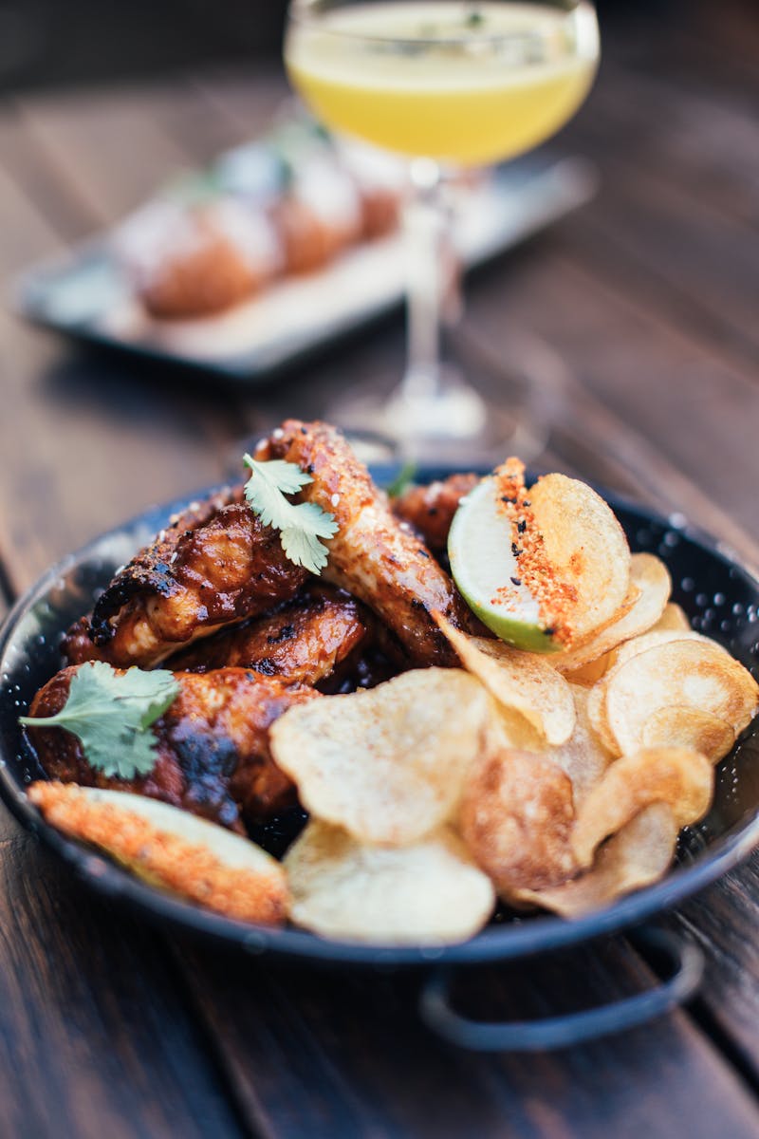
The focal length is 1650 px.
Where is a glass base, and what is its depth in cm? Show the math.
Position in the image: (462, 410)
Edges: (348, 433), (560, 392)
Size in the image = sqrt((560 - 348)**2 + (433 - 392)**2) = 216 px
Actual size ~ 7.9 cm
Distance = focal length * actual size / size in the image = 1650 * 7.9 / 216 = 60.3 cm
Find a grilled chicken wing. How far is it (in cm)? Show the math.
Position in the image: (193, 745)
Edges: (33, 742), (268, 747)
Size in the image = sqrt((268 - 33)**2 + (747 - 742)**2) = 235 px
Actual size ~ 5.0 cm
Distance = focal length * actual size / size in the image = 1650 * 5.0 / 235 = 35.1 cm
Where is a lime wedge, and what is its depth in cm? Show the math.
Position in the image: (494, 570)
Edges: (467, 495), (528, 650)
Size in the image = sqrt((528 - 467)**2 + (650 - 495)**2) = 167 px
Actual size ~ 3.8 cm
Distance = focal length * actual size / size in the image = 1650 * 3.8 / 167 = 37.5 cm
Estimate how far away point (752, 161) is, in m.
0.798
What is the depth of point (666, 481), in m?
0.543
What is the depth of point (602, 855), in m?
0.337
